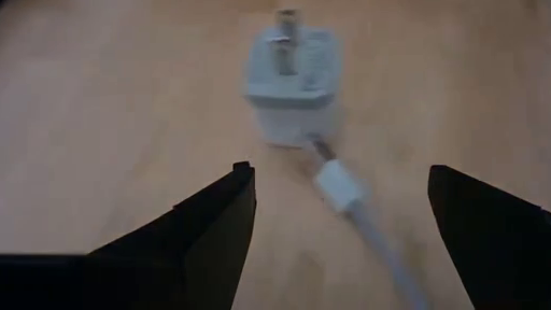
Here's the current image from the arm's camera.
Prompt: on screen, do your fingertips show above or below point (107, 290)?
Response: above

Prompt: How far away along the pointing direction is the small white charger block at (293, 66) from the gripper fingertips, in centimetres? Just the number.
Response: 1.7

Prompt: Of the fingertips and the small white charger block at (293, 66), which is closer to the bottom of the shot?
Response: the fingertips

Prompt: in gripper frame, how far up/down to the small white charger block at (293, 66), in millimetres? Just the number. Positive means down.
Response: -33

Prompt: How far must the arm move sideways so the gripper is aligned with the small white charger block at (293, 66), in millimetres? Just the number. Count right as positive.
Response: -15

